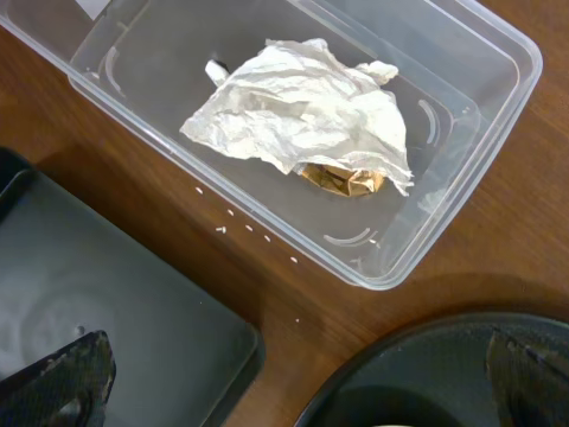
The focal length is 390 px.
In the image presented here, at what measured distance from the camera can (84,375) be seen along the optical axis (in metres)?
0.09

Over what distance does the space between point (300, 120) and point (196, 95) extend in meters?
0.11

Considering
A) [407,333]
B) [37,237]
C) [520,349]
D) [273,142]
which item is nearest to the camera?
[520,349]

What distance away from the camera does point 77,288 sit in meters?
0.33

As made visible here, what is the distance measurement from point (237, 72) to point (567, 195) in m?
0.30

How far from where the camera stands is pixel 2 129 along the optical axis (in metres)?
0.35

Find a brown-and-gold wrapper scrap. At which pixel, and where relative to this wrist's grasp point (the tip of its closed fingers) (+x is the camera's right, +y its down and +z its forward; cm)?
(345, 179), offset (4.4, -6.0, 20.2)

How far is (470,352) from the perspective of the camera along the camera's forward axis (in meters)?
0.30

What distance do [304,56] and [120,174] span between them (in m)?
0.18

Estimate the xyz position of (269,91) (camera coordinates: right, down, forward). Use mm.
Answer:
(-11, -92, 293)

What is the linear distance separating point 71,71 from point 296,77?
0.667ft

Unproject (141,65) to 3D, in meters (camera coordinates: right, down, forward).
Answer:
(-0.128, -0.132, 0.351)

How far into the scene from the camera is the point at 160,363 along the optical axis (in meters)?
0.32

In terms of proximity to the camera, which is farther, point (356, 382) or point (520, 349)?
point (356, 382)

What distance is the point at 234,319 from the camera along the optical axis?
318 millimetres

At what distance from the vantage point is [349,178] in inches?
11.65

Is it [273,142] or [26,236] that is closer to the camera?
[273,142]

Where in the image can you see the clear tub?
(480, 71)

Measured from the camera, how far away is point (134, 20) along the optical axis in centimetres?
35.8
